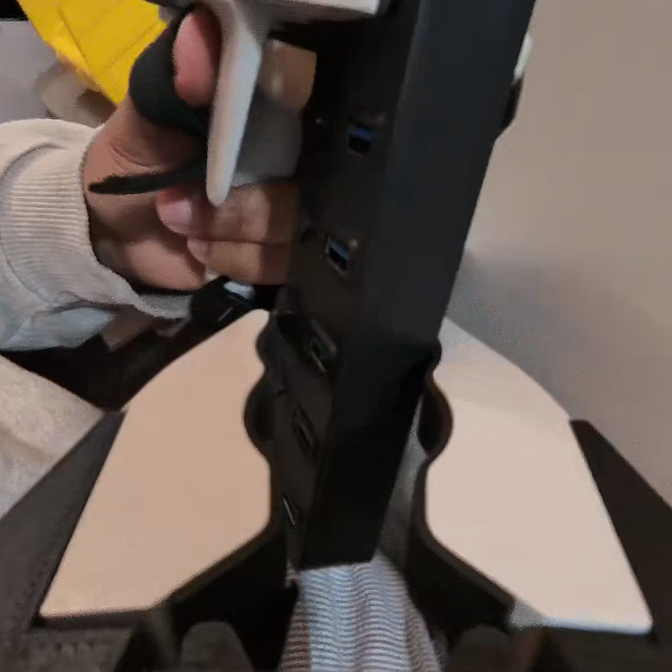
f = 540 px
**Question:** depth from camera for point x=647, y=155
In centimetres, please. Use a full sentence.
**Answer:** Point x=647, y=155 is at a depth of 22.2 centimetres.

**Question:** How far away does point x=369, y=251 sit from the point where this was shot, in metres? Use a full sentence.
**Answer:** Measured from the camera, point x=369, y=251 is 0.100 metres away.

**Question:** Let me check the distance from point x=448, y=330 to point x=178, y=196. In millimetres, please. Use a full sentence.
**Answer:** From point x=448, y=330 to point x=178, y=196 it is 96 millimetres.

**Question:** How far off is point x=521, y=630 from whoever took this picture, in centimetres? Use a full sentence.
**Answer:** The distance from the camera to point x=521, y=630 is 6.3 centimetres.

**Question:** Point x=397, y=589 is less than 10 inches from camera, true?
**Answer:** yes

